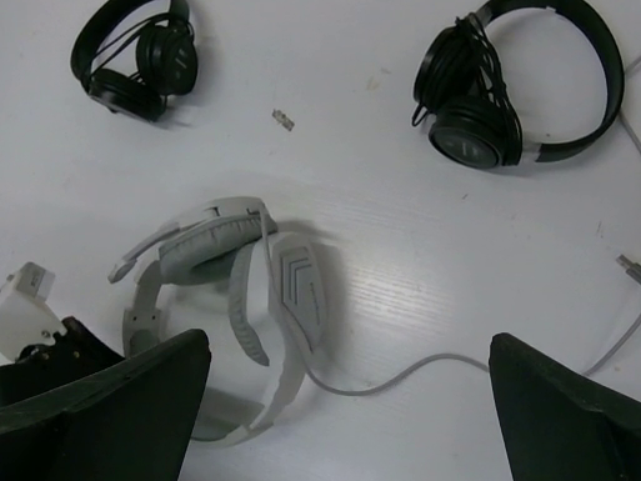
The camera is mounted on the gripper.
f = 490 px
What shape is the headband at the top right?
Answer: It is a curved arch, like a letter C.
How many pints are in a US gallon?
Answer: There are 8 pints in a US gallon.
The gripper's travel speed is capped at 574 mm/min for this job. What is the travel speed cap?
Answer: 574 mm/min
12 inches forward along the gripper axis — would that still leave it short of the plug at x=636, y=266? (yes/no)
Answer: no
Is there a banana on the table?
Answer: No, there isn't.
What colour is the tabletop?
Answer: The tabletop is white.
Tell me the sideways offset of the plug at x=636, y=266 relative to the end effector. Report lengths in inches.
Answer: 8.8 inches right, approximately.
